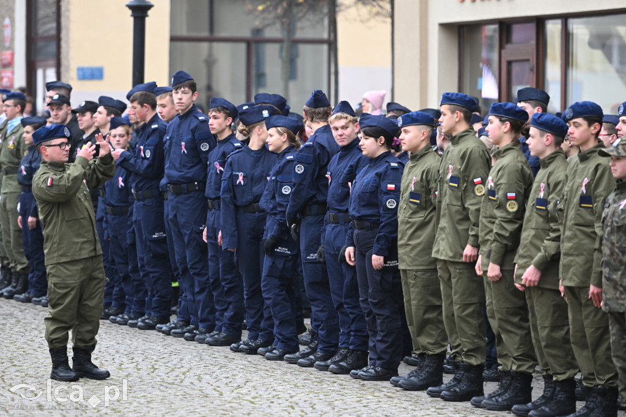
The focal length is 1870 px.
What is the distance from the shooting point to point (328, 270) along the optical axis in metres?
15.8

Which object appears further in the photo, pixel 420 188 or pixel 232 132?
pixel 232 132

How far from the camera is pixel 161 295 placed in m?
19.5

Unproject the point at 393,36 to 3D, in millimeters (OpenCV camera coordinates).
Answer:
(1343, -2866, 31319)

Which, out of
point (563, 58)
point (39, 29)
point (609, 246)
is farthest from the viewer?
point (39, 29)

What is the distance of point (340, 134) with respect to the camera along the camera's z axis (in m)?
15.5

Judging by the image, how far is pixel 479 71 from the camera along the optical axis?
89.7ft

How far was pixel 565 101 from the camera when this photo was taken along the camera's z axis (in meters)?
25.1

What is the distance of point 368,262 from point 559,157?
7.87ft

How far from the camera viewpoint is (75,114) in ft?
70.5

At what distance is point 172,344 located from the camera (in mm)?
17848

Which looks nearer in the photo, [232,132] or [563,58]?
[232,132]

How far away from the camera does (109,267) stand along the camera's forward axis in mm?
21202

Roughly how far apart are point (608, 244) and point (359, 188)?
349 cm

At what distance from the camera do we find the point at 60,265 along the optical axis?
14466 millimetres

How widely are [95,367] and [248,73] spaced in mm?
31822

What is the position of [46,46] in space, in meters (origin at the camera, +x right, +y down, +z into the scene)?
(-6.58, -3.98, 46.18)

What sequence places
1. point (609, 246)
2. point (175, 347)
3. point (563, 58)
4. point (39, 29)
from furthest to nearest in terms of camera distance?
1. point (39, 29)
2. point (563, 58)
3. point (175, 347)
4. point (609, 246)

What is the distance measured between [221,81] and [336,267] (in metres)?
30.6

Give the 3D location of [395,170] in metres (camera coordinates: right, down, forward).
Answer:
(0.65, -0.30, 14.85)

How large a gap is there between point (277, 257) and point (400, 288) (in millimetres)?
1979

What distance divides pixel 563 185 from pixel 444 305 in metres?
1.85

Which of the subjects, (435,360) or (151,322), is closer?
(435,360)
